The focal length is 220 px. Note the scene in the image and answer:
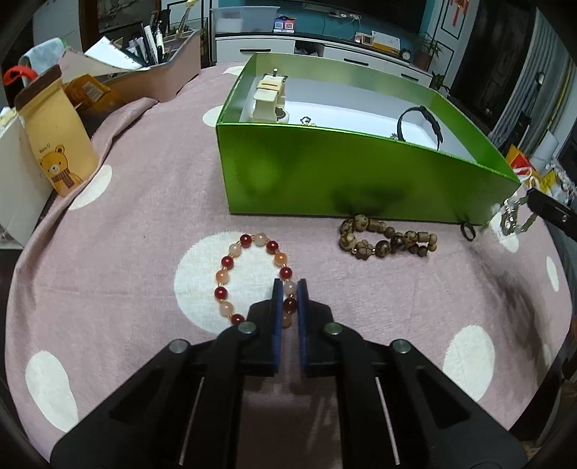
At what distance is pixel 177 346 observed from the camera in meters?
0.063

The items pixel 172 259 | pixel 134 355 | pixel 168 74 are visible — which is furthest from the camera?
pixel 168 74

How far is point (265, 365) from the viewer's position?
6.4cm

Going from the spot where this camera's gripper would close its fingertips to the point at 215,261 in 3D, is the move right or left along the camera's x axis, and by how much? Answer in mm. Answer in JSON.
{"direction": "left", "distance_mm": 47}

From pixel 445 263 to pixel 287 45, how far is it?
5.918ft

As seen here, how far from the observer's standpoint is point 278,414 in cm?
8.7

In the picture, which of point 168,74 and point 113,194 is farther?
point 168,74

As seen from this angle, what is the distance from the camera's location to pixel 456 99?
6.105 feet

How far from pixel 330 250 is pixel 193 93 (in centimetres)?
31.7

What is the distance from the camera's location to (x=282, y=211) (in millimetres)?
156

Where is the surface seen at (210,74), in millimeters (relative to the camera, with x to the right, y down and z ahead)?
(-150, -296, 332)

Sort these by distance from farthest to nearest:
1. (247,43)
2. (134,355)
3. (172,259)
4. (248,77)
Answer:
1. (247,43)
2. (248,77)
3. (172,259)
4. (134,355)

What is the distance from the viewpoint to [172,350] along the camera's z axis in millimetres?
61

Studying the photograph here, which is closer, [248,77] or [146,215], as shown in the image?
[146,215]

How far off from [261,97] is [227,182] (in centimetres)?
9.1

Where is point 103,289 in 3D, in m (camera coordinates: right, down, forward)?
(-0.129, 0.043, 0.110)

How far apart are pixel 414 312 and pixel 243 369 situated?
0.396ft

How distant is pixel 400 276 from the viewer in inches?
5.60

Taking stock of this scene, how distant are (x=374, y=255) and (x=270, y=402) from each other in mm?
118

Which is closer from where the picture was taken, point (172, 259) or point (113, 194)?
point (172, 259)

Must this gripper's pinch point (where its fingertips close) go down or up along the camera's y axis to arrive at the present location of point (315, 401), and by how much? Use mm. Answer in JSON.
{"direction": "down", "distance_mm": 59}

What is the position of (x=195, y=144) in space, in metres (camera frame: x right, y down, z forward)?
(-0.096, -0.087, 0.202)

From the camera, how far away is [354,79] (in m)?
0.241

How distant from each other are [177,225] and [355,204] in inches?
5.04

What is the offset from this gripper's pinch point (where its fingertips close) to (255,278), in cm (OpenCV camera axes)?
(-2.0, -0.4, 0.2)

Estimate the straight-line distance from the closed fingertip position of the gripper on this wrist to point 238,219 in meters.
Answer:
0.060

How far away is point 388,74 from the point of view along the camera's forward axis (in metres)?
0.228
